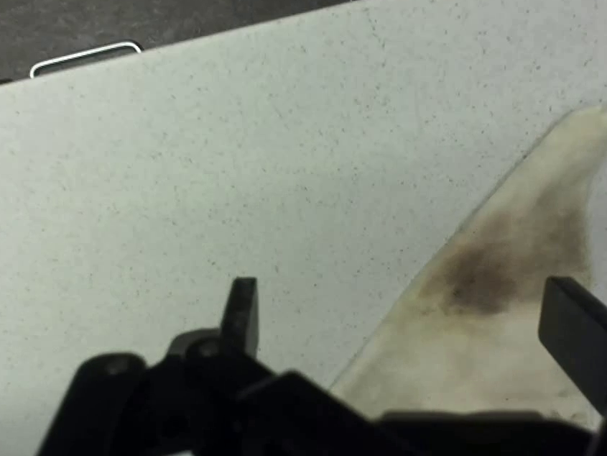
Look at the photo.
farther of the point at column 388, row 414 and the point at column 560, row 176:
the point at column 388, row 414
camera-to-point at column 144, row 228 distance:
40.9 centimeters
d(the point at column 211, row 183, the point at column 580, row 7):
28.2 centimeters
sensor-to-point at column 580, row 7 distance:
35.5 centimeters
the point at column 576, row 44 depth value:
36.4 centimeters
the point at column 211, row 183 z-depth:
39.7 centimeters
